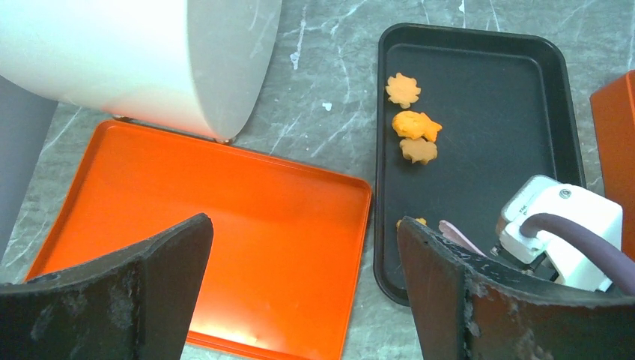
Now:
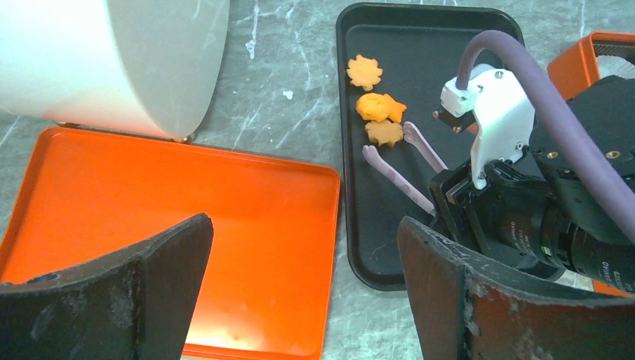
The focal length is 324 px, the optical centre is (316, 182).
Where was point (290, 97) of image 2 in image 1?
[328, 109]
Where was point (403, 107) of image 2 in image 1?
[439, 127]
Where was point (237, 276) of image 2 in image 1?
[264, 276]
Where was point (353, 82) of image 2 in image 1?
[391, 99]
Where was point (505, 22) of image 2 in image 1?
[548, 50]
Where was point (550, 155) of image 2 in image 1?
moved
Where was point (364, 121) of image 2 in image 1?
[399, 138]
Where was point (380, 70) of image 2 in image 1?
[419, 89]
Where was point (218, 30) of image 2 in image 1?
[267, 41]
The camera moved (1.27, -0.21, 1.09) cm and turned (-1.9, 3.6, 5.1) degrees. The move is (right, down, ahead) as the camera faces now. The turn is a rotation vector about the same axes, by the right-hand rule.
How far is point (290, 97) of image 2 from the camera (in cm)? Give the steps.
Same point in image 1: (328, 109)
Lens distortion: small
With the camera's turn undone = (328, 109) rotated by (1.9, -3.6, -5.1) degrees = (301, 98)
Disparity in x = 301 - 290 = 11 px
Pixels from centre = 301 - 316 = -15 px
Depth = (focal length * move right - pixels from centre * move ahead) / disparity = (324 * 1.27 - (-15) * 1.09) / 11 = (411.48 - (-16.35)) / 11 = 427.83 / 11 = 38.9 cm
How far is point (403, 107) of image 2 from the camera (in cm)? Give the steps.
Same point in image 1: (439, 127)
Lens distortion: small
With the camera's turn undone = (439, 127) rotated by (1.9, -3.6, -5.1) degrees = (411, 107)
Disparity in x = 411 - 403 = 8 px, too small to triangulate
Estimated depth ≈ 38.3 cm
